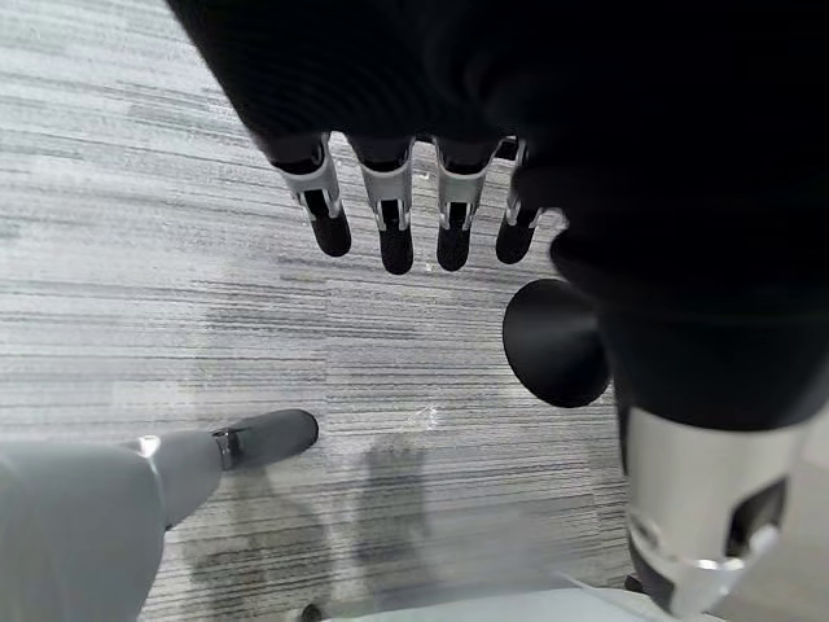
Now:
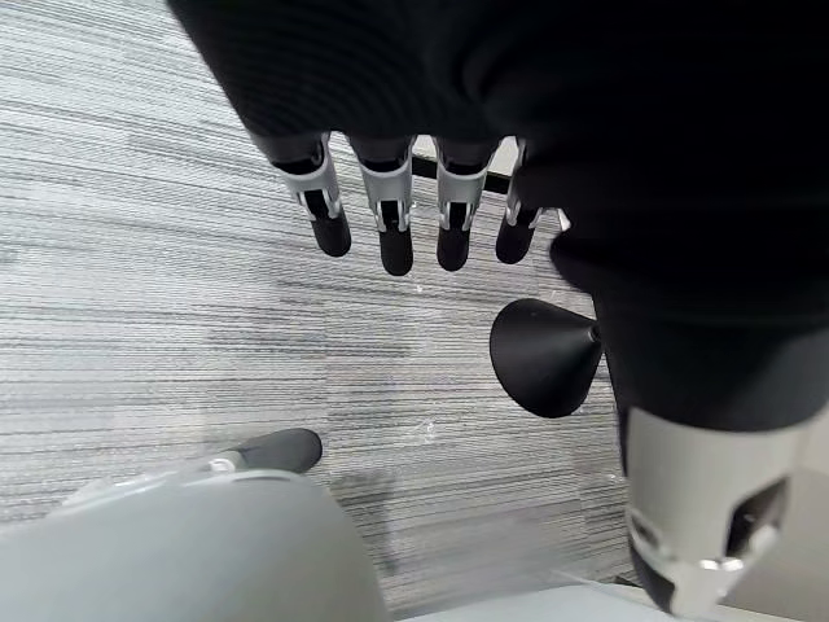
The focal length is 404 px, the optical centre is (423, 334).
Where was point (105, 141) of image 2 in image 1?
[106, 113]
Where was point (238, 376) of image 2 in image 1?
[236, 355]
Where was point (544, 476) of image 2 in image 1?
[554, 468]
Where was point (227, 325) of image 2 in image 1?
[225, 303]
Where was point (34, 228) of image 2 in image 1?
[36, 203]
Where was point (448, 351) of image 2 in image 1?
[456, 335]
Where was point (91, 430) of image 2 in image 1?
[90, 404]
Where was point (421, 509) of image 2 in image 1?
[420, 497]
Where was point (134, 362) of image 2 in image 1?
[132, 337]
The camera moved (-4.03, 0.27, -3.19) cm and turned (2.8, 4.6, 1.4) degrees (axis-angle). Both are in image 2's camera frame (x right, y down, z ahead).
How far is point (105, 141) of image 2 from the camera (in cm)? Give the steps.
Match in image 1: (106, 113)
Lens distortion: small
With the camera's turn undone = (106, 113) rotated by (-2.8, -4.6, -1.4) degrees = (54, 132)
Shift in x = 54 − 105 = -51 px
Pixels from centre = 54 − 423 = -369 px
Depth = (focal length × move right − pixels from centre × move ahead) / shift = (404 × (-4.03) − (-369) × (-3.19)) / (-51) = (-1628.12 − 1177.11) / (-51) = -2805.23 / (-51) = 55.0 cm
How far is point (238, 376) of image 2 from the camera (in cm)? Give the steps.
Match in image 1: (236, 355)
Lens distortion: small
With the camera's turn undone = (236, 355) rotated by (-2.8, -4.6, -1.4) degrees = (195, 381)
Shift in x = 195 − 238 = -43 px
Pixels from centre = 195 − 423 = -228 px
Depth = (focal length × move right − pixels from centre × move ahead) / shift = (404 × (-4.03) − (-228) × (-3.19)) / (-43) = (-1628.12 − 727.32) / (-43) = -2355.44 / (-43) = 54.8 cm
